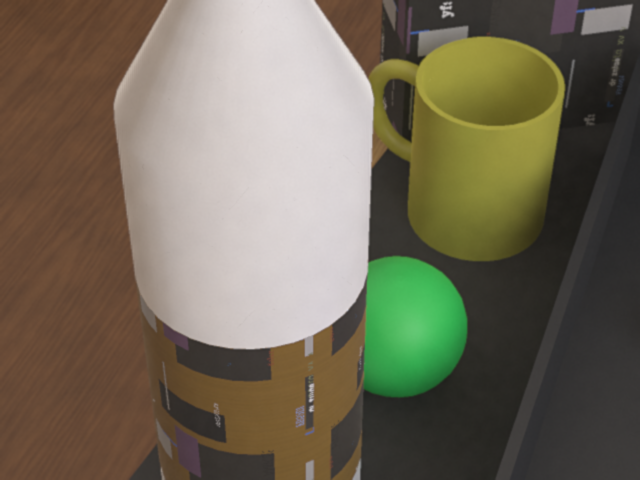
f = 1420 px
- the ball located at column 410, row 327 distance from viewpoint: 641 mm
- closer to viewer the point at column 148, row 20 vs the mug located at column 474, row 165: the mug located at column 474, row 165
- Euclidean distance the ball located at column 410, row 327 to the point at column 151, row 272: 176 mm
- Euclidean the mug located at column 474, row 165–the point at column 496, row 78: 72 mm
- measured depth of the point at column 496, row 78: 753 mm
